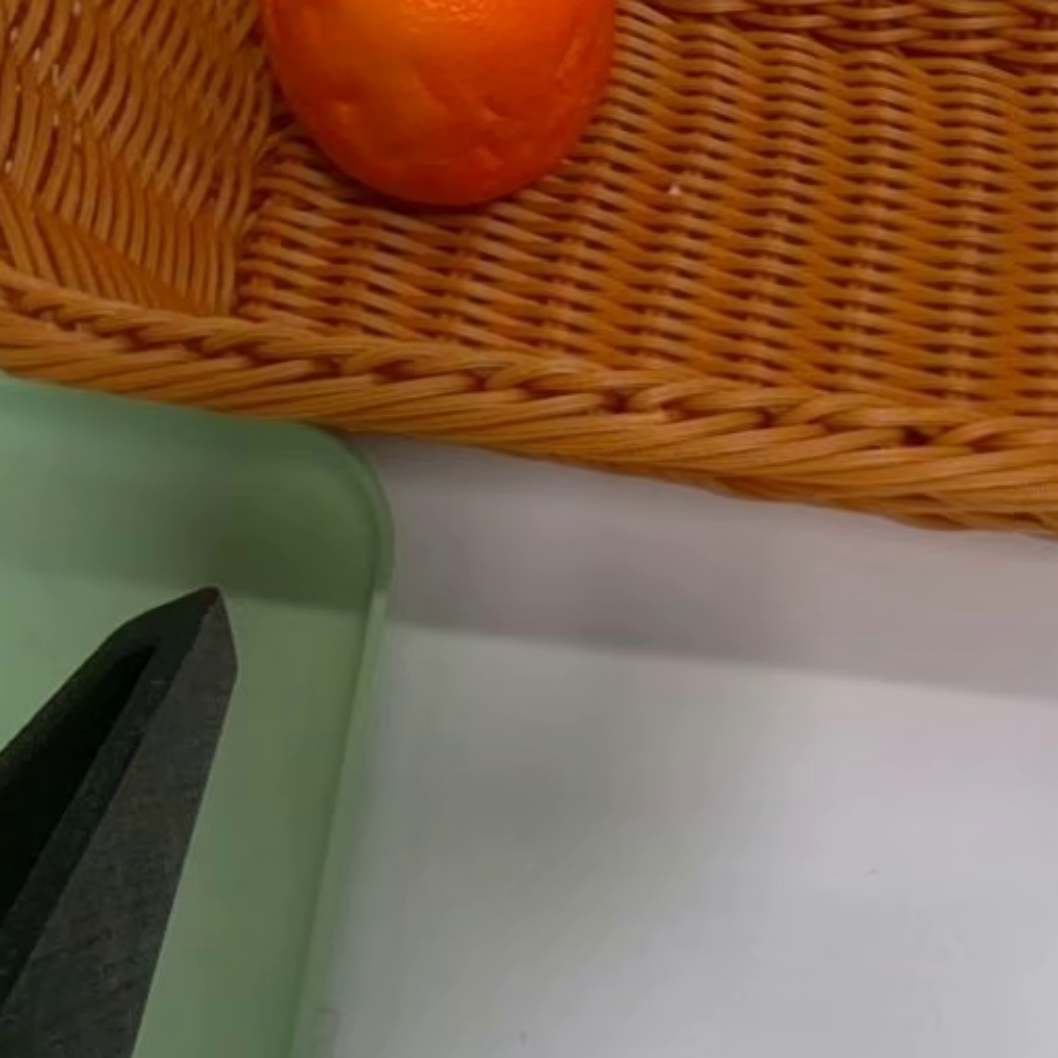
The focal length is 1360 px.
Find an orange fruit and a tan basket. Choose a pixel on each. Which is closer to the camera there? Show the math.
Orange fruit: pixel (434, 28), depth ~ 26.2 cm
Tan basket: pixel (1025, 240), depth ~ 33.2 cm
Depths: 26.2 < 33.2
Closer: orange fruit
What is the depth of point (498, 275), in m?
0.319
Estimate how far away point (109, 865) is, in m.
0.091
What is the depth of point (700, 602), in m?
0.318
